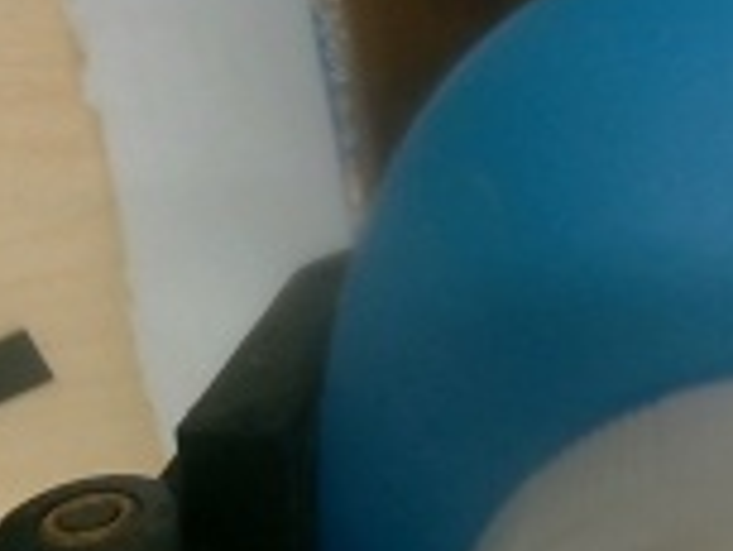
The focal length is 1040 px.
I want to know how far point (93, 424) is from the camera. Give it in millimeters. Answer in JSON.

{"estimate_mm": 404}

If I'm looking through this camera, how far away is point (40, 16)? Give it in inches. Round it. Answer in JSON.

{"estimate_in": 14}

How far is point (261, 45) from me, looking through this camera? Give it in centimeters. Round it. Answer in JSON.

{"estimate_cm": 34}

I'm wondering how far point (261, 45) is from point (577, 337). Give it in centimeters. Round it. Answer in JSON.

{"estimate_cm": 28}

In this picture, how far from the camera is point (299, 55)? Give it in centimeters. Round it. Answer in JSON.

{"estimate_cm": 33}

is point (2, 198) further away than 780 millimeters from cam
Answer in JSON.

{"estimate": false}

